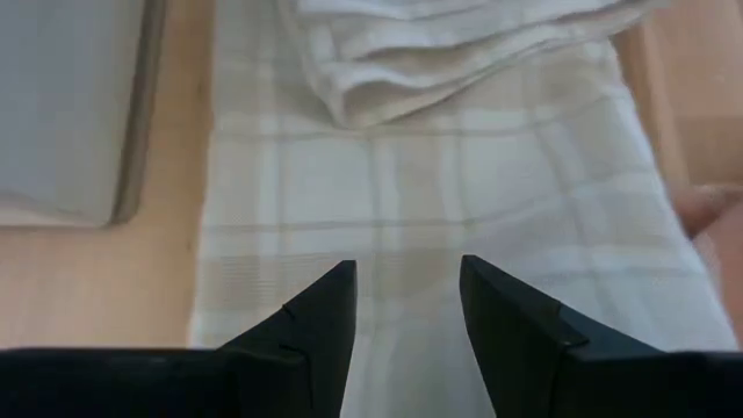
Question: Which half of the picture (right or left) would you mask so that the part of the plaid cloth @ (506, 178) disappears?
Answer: right

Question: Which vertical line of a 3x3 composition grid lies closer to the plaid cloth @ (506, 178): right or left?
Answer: right

